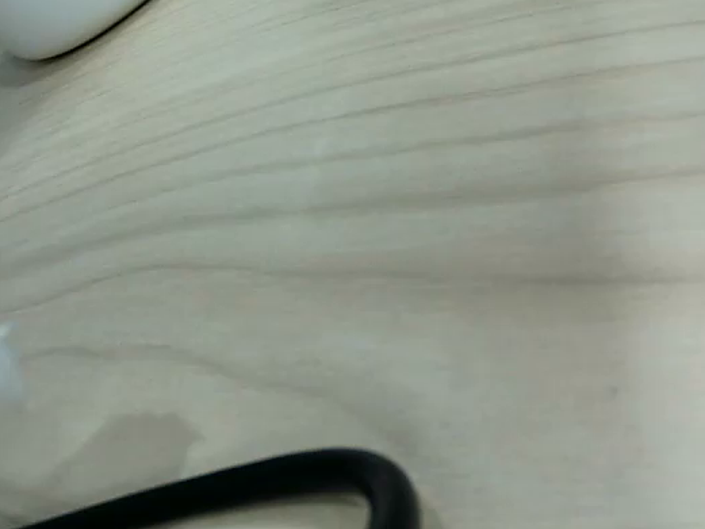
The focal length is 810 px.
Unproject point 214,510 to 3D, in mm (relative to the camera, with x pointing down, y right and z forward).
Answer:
(24, -14, 75)

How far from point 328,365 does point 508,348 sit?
19mm

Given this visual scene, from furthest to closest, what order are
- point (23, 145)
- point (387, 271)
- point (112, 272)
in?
point (23, 145), point (112, 272), point (387, 271)

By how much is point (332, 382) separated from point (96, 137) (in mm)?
87

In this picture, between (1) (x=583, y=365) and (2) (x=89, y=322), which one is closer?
(1) (x=583, y=365)

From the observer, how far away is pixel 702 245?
0.068 m

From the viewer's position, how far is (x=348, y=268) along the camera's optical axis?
89 mm

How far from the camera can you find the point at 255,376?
3.35 inches

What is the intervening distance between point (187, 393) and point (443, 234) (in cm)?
3.3

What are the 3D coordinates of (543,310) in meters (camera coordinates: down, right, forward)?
(0.004, 0.018, 0.073)

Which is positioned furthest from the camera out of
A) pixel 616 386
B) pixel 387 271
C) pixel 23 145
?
pixel 23 145

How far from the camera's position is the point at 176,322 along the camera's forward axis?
0.319ft

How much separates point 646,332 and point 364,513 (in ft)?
0.096

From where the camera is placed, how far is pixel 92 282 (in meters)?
0.113

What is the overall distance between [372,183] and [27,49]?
125 millimetres

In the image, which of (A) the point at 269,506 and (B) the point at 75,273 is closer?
(A) the point at 269,506

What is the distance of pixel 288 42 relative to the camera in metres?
0.129

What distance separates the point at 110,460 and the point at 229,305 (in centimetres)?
2.4

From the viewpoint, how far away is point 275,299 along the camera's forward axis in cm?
9.1

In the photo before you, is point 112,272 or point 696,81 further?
point 112,272

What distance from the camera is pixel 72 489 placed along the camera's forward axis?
3.45 inches

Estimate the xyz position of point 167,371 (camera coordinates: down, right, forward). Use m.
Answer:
(0.013, -0.022, 0.093)

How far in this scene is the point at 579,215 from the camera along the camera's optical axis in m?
0.077
